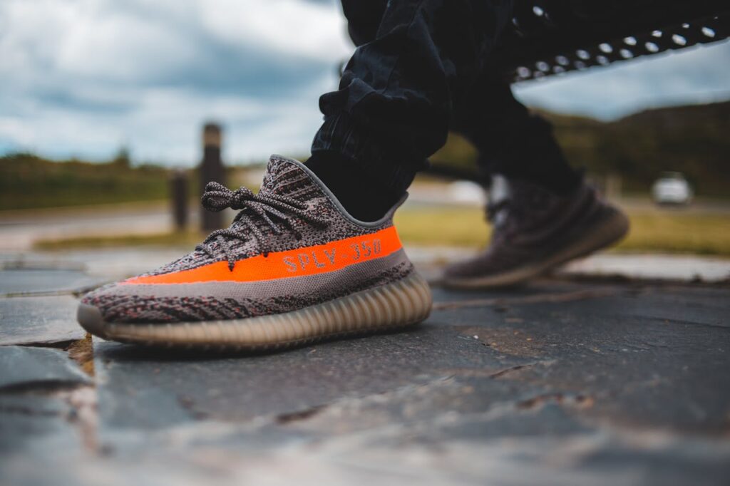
Tell me if the second grey sneaker at column 537, row 234 is farther away than the shoelace bow. yes
quick check: the spot at pixel column 486, row 115 or the translucent gum sole at column 285, row 325 closer to cam? Closer: the translucent gum sole at column 285, row 325
What's the spatial distance between the translucent gum sole at column 285, row 325 and the second grey sneaker at column 537, row 234? Best guess: 510 mm.
Estimate depth: the black sock at column 354, row 185. Around 664 mm.
Pick the farther one: the spot at pixel column 375, row 278 or the spot at pixel column 539, row 239. That would be the spot at pixel column 539, row 239.
Distance of the grey sneaker at column 268, row 275 from the lens? Estimated at 605 mm.
Depth to the spot at pixel column 115, row 308, please. Roughly 540 mm from the viewpoint.
